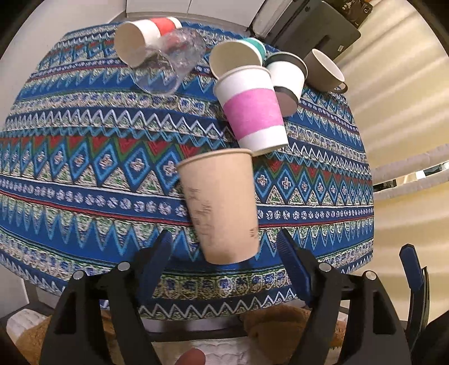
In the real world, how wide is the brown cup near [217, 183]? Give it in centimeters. 5.5 centimeters
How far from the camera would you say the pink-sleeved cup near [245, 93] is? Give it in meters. 0.157 meters
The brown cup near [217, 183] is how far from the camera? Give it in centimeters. 12.5 centimeters
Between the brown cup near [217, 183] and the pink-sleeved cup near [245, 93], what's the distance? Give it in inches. 4.0 inches
